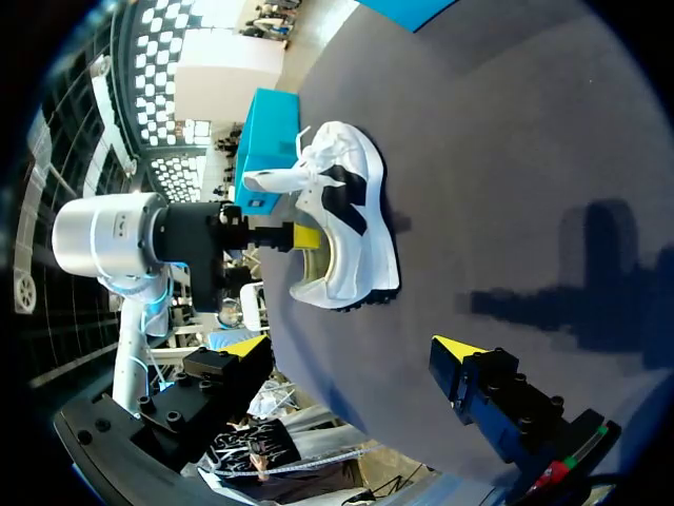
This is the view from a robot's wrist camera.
[request] what is distance of the spot at pixel (250, 308) to the camera
I need it in cm. Tell me briefly.
[reply] Looks like 184.3 cm.
[request] I'd like the distance from the camera to the spot at pixel (458, 207). I need it in cm. Tell me briefly.
[reply] Roughly 19.9 cm.
[request] For this image, determine the depth of the spot at pixel (233, 334). I need it in cm. Tell me briefly.
[reply] Around 273.6 cm.
[request] How far back from the lens is the spot at pixel (502, 130)? I need it in cm. Tell me briefly.
[reply] That's 14.4 cm.
[request] what depth is the spot at pixel (334, 224) at
I need it in cm. Tell me briefly.
[reply] I'd estimate 24.2 cm.
[request] Estimate, in the real 3D scene, the distance from the spot at pixel (250, 308) to the spot at pixel (458, 207). I need it in cm. Tell me briefly.
[reply] Straight line: 200.5 cm.
[request] If I'm looking through this camera, how far away is the spot at pixel (401, 353)? I need it in cm. Tell me briefly.
[reply] 27.2 cm, roughly.
[request] Report the depth value at the spot at pixel (421, 332). I need it in cm. Tell me briefly.
[reply] 24.5 cm.
